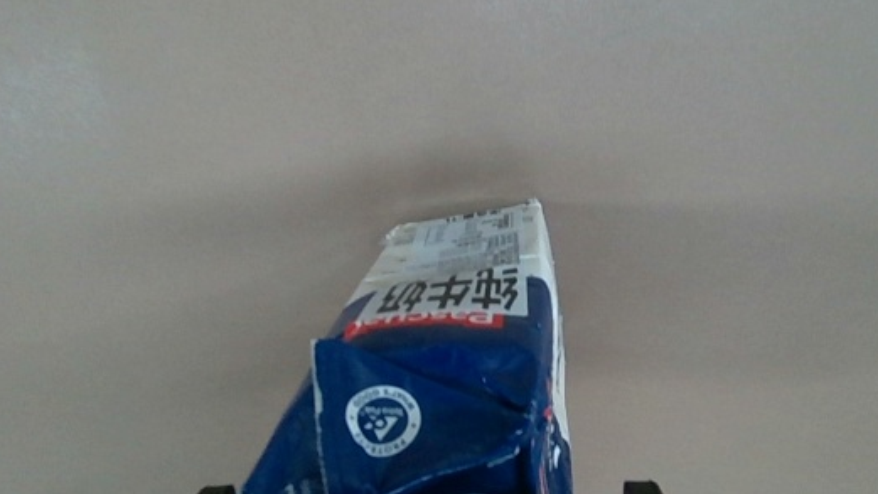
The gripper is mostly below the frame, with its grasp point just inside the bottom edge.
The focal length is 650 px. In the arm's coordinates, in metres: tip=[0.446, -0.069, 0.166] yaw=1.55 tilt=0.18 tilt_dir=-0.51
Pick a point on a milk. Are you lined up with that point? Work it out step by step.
Milk: at (439, 407)
Where the gripper would land: (431, 493)
Error right in the picture: about 0.003 m
Error up in the picture: about 0.026 m
Picture right, in the arm's axes = (cos(yaw), sin(yaw)) = (cos(1.55), sin(1.55)) = (0.021, 1.000)
Picture up, in the arm's axes = (-sin(yaw), cos(yaw)) = (-1.000, 0.021)
Move = error right * picture right + error up * picture up = 0.003 * (0.021, 1.000) + 0.026 * (-1.000, 0.021) = (-0.026, 0.004) m
Target = tip + move = (0.446, -0.069) + (-0.026, 0.004) = (0.420, -0.065) m
Length of the move = sqrt((-0.026)^2 + 0.004^2) = 0.026 m
Lined up (within 0.02 m)? 0.026 >= 0.02, so no
